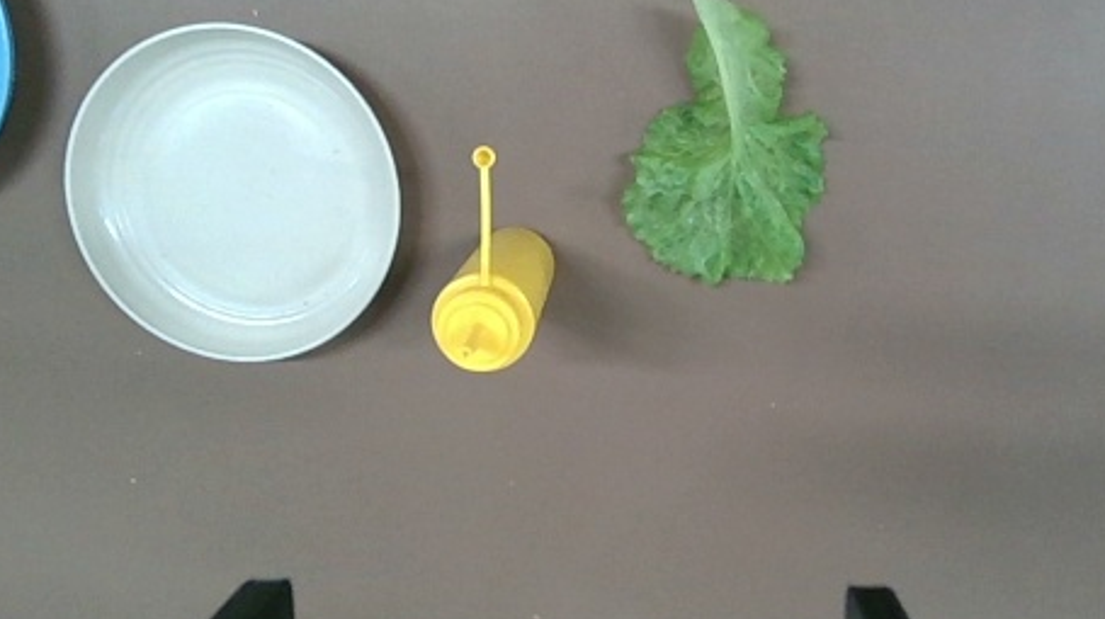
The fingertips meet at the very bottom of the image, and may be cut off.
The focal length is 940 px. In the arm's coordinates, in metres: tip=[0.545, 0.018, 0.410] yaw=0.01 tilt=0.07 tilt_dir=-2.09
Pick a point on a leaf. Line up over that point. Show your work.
Leaf: at (722, 190)
Where the gripper would land: (638, 246)
Gap right in the picture ≈ 0.049 m
Gap up in the picture ≈ 0.036 m
Picture right, in the arm's axes = (cos(yaw), sin(yaw)) = (cos(0.01), sin(0.01)) = (1.000, 0.010)
Picture up, in the arm's axes = (-sin(yaw), cos(yaw)) = (-0.010, 1.000)
Move = gap right * picture right + gap up * picture up = 0.049 * (1.000, 0.010) + 0.036 * (-0.010, 1.000) = (0.049, 0.036) m
Goal = tip + move = (0.545, 0.018) + (0.049, 0.036) = (0.594, 0.054) m
Distance to move = sqrt(0.049^2 + 0.036^2) = 0.061 m
Lined up already (within 0.02 m)? 0.061 >= 0.02, so no
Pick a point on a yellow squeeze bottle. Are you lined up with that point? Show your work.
Yellow squeeze bottle: at (484, 316)
Where the gripper would land: (638, 246)
Gap right in the picture ≈ -0.066 m
Gap up in the picture ≈ -0.008 m
Picture right, in the arm's axes = (cos(yaw), sin(yaw)) = (cos(0.01), sin(0.01)) = (1.000, 0.010)
Picture up, in the arm's axes = (-sin(yaw), cos(yaw)) = (-0.010, 1.000)
Move = gap right * picture right + gap up * picture up = -0.066 * (1.000, 0.010) + (-0.008) * (-0.010, 1.000) = (-0.066, -0.009) m
Goal = tip + move = (0.545, 0.018) + (-0.066, -0.009) = (0.479, 0.009) m
Distance to move = sqrt((-0.066)^2 + (-0.009)^2) = 0.067 m
Lined up (within 0.02 m)? 0.067 >= 0.02, so no
